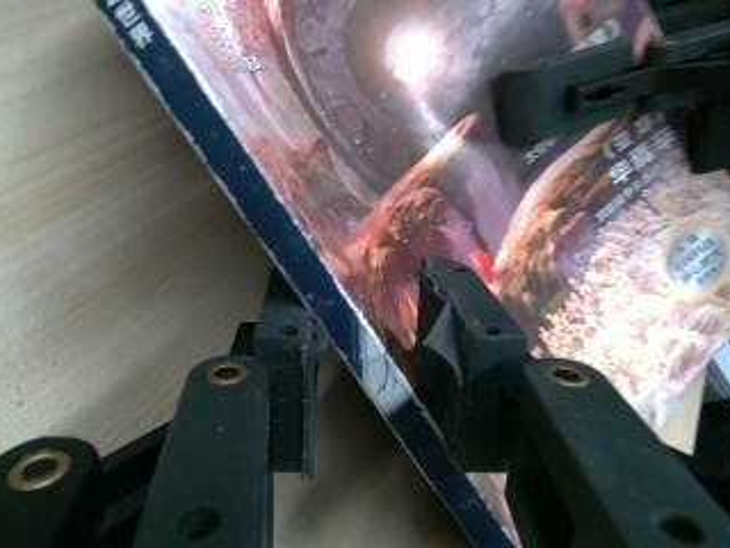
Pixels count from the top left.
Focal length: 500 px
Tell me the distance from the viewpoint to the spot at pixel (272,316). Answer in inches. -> Close to 3.3 inches.
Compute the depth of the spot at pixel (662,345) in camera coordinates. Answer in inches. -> It's roughly 7.3 inches from the lens.
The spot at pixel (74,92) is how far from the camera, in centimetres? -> Roughly 14.8 centimetres from the viewpoint.
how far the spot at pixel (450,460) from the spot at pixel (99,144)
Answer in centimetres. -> It comes to 13.1 centimetres.
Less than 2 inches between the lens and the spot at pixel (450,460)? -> Nope.
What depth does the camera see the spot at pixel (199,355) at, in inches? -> Roughly 5.1 inches.
